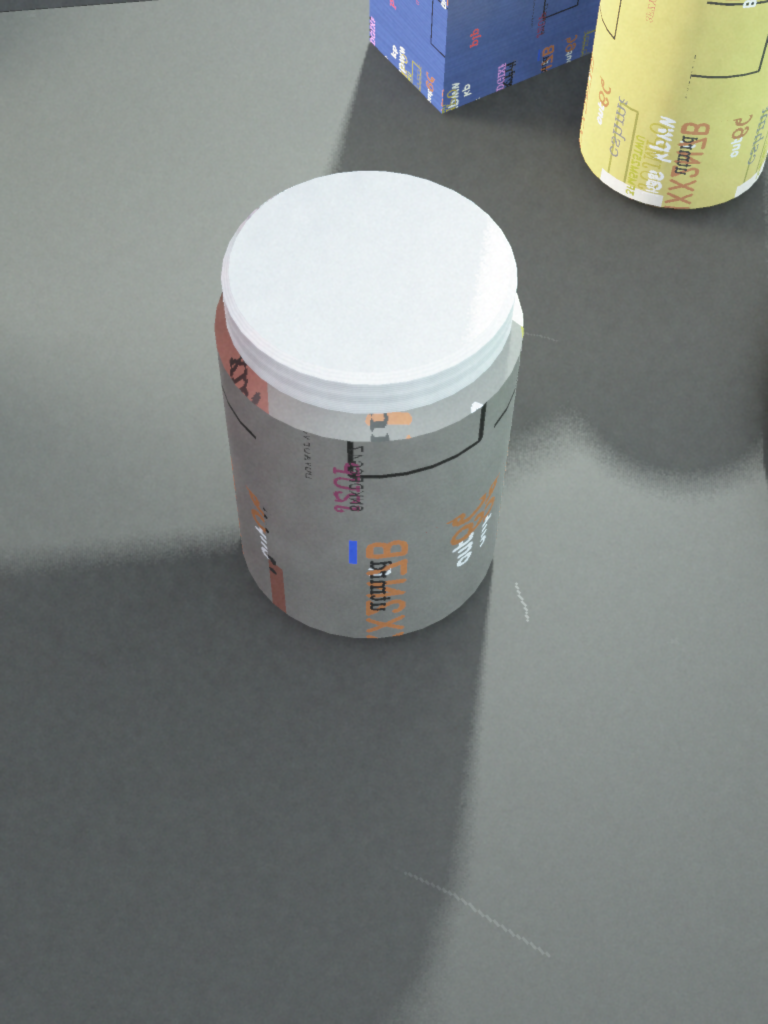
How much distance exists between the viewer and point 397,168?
1.836 feet

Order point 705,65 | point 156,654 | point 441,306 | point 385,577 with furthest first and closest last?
point 705,65 → point 156,654 → point 385,577 → point 441,306

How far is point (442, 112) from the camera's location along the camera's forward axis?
577mm

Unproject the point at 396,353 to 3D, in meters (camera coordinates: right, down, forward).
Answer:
(0.003, -0.038, 0.341)

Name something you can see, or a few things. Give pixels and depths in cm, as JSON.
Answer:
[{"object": "jar", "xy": [368, 397], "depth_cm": 34.2}]

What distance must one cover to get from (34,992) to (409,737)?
12.4 centimetres

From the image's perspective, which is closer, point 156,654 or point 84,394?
point 156,654

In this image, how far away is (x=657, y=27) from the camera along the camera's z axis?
482 millimetres

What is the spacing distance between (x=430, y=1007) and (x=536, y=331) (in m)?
0.243

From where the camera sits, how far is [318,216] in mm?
368

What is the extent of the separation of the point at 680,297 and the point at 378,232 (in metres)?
0.191

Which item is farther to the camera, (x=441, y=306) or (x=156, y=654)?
(x=156, y=654)

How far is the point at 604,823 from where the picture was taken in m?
0.402

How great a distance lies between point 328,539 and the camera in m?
0.388

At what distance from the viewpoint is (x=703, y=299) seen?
520 mm

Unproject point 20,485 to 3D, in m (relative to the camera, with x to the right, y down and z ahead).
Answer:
(-0.120, -0.009, 0.468)

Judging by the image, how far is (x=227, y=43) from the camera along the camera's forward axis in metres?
0.604

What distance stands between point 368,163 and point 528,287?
9.0 cm
